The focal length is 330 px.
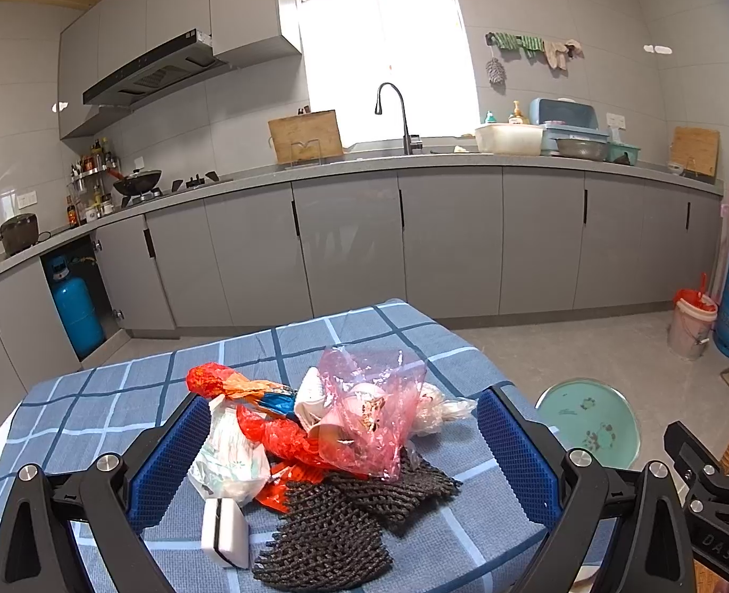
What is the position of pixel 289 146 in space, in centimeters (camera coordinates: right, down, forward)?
(-37.8, -78.0, 155.4)

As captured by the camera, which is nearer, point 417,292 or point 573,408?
point 573,408

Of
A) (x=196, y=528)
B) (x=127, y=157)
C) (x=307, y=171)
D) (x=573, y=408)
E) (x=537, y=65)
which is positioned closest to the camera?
(x=196, y=528)

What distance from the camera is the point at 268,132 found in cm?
168.3

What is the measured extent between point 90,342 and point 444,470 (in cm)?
203.2

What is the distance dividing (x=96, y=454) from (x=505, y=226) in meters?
1.44

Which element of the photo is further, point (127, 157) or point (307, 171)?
point (127, 157)

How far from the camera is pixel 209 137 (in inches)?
66.86

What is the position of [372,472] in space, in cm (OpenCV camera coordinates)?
(0.9, 15.7, 26.4)

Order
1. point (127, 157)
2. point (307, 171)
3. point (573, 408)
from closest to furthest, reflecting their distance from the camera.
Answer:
point (573, 408) < point (307, 171) < point (127, 157)

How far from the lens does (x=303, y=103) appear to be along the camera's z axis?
160.3cm

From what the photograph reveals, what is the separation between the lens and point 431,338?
0.55 meters

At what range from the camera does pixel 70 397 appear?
0.42 meters

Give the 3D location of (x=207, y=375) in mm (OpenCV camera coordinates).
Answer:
(-206, 105, 391)

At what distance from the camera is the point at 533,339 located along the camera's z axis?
4.368 ft

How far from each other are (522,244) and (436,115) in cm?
88.3

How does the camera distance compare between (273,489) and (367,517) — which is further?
(273,489)

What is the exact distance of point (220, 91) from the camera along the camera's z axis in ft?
5.17

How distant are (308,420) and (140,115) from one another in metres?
2.40

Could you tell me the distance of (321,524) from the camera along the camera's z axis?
242 millimetres

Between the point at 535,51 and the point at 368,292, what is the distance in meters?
1.71

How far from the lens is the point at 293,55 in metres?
1.48

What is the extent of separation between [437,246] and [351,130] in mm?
881
